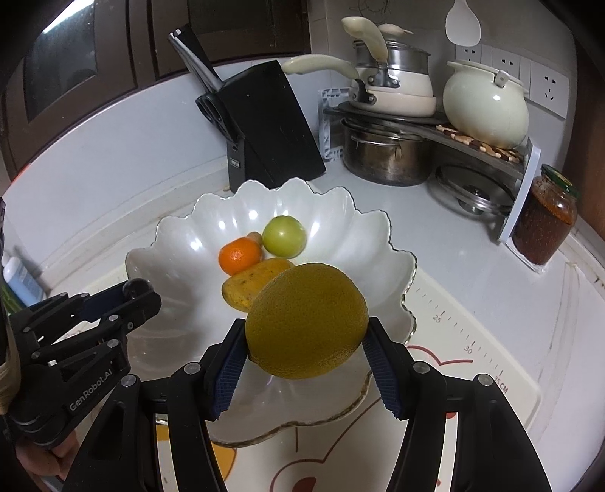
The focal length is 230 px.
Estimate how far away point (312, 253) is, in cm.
27.0
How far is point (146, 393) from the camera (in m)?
0.061
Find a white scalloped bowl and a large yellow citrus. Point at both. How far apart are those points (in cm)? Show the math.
White scalloped bowl: pixel (349, 240), depth ~ 24.9 cm
Large yellow citrus: pixel (307, 320), depth ~ 9.2 cm
Difference in the image plane ~ 6.6 cm
Depth difference = 24.9 - 9.2 = 15.7 cm
Straight-line distance = sqrt(difference in the image plane**2 + depth difference**2) = sqrt(6.6**2 + 15.7**2) = 17.0 cm
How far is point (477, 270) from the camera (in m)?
0.250
